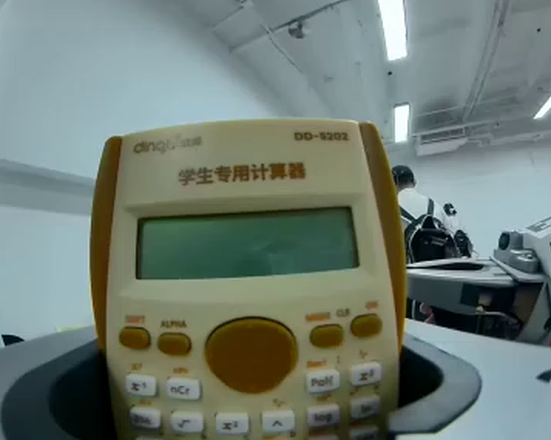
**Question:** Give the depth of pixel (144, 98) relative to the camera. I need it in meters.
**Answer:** Pixel (144, 98) sits about 1.120 m away.

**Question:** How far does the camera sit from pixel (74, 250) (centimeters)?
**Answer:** Around 88.5 cm.

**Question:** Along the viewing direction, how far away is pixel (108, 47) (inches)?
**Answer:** Depth: 34.8 in.

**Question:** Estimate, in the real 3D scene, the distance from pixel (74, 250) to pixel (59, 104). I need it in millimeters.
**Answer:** Around 688 mm, point to point.

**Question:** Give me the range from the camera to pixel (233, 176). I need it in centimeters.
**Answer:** Around 7.1 cm.

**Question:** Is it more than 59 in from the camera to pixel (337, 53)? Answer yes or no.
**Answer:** Yes

